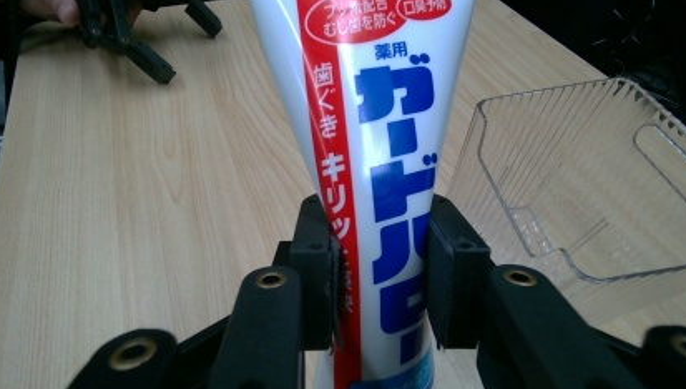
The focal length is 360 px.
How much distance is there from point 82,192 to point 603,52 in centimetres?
185.7

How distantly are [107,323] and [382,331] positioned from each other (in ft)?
0.669

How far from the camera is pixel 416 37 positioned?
0.247 ft

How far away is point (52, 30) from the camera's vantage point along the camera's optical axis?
403 mm

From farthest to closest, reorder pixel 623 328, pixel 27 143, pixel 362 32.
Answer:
1. pixel 27 143
2. pixel 623 328
3. pixel 362 32

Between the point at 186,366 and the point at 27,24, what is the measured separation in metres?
0.516

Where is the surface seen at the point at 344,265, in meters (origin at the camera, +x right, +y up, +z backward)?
(0.000, -0.017, -0.085)

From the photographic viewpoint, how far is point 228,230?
0.261 meters

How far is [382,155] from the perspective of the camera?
0.079m

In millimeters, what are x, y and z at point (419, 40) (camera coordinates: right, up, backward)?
(16, 32, -76)

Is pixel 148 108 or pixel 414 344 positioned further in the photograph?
pixel 148 108

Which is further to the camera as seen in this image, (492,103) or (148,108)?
(148,108)

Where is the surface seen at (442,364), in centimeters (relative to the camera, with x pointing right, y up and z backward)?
(6.0, -10.2, -21.4)

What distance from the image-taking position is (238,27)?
0.433 metres

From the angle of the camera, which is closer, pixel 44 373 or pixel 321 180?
pixel 321 180

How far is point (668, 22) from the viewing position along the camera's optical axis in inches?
58.88

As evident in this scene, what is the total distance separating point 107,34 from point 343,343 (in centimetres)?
36.3

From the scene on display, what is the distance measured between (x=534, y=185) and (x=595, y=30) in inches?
60.33

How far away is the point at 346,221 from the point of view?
0.083 m

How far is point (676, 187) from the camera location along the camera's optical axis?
189 mm

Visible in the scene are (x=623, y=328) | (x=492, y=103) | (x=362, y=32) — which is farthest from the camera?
(x=623, y=328)

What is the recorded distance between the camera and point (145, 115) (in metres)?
0.329

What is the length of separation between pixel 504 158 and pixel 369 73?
0.609 ft
